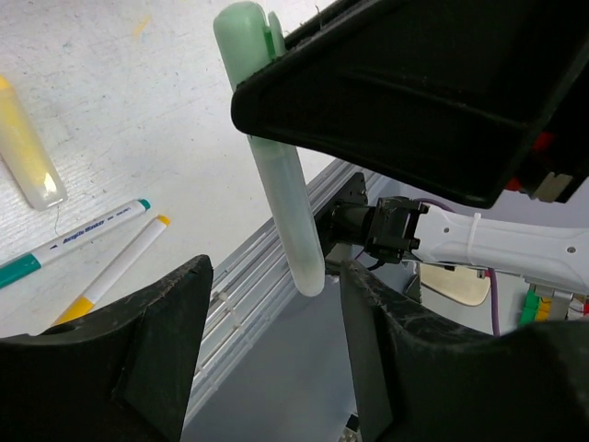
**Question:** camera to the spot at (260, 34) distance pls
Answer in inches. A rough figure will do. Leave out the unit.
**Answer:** 4

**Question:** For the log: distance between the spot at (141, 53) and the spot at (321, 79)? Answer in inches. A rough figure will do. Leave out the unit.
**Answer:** 10

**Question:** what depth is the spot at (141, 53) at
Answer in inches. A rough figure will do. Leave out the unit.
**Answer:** 11

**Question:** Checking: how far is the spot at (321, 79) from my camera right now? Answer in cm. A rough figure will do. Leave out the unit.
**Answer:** 10

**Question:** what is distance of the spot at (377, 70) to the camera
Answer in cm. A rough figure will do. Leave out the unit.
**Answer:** 10

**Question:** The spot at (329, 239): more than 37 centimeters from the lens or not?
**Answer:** Yes.

